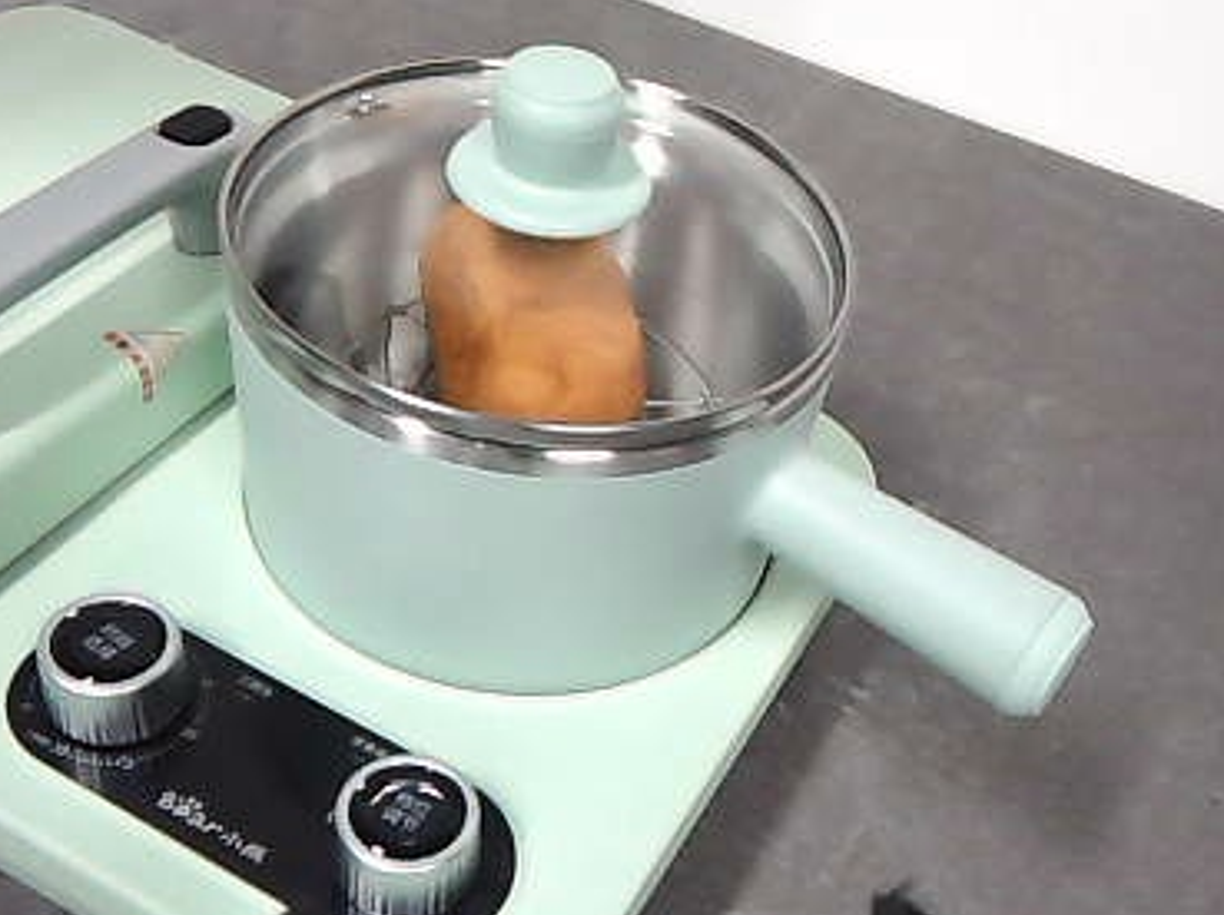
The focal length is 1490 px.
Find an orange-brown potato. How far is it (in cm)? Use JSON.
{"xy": [535, 323], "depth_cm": 36.6}
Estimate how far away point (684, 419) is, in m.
0.335
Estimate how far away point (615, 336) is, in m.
0.372
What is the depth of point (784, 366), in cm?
39.7
